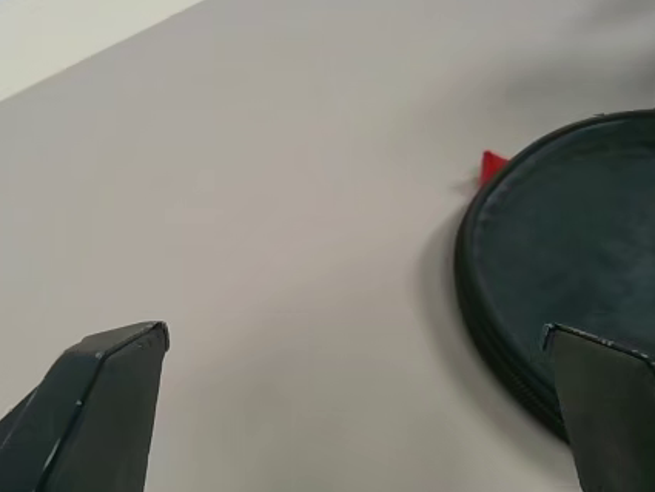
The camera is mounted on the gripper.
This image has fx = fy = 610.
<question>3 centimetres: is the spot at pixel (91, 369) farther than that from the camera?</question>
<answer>yes</answer>
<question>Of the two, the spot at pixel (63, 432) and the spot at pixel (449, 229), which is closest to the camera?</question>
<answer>the spot at pixel (63, 432)</answer>
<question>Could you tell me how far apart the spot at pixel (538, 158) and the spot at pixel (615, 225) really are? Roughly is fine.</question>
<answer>5 centimetres</answer>
